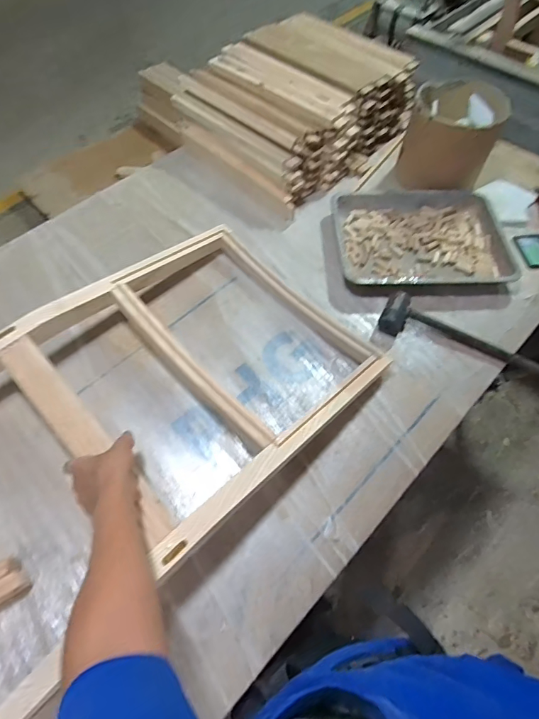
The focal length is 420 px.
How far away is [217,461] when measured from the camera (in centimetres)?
73.8

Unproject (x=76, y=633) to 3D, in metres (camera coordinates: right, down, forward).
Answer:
(-0.165, 0.233, 0.355)

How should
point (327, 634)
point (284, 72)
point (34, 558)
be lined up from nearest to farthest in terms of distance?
1. point (34, 558)
2. point (284, 72)
3. point (327, 634)

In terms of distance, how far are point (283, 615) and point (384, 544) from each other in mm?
840

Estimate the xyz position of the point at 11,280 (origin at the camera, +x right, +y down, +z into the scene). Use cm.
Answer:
(-56.4, -17.3, 91.3)

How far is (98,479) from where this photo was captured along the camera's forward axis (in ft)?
1.813

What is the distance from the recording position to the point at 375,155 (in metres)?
1.149

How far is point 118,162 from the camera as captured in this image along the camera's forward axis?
2.171 m

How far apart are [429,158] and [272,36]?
0.557m

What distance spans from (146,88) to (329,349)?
210.6cm

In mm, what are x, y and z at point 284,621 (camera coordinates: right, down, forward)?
(23, 390, 620)

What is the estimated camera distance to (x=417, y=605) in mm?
1283

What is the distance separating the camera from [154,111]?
7.324ft

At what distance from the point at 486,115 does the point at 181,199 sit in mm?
725

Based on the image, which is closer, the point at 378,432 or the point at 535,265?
the point at 378,432

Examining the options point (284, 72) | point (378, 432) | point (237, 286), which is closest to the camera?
point (378, 432)

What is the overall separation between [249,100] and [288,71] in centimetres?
13.2

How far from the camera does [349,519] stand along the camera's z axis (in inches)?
27.31

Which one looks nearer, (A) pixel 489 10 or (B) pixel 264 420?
(B) pixel 264 420

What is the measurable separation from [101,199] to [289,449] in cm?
80.3

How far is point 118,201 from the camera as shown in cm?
103.5

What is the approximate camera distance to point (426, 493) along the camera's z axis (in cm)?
148.4

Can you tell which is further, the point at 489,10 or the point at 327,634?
the point at 489,10
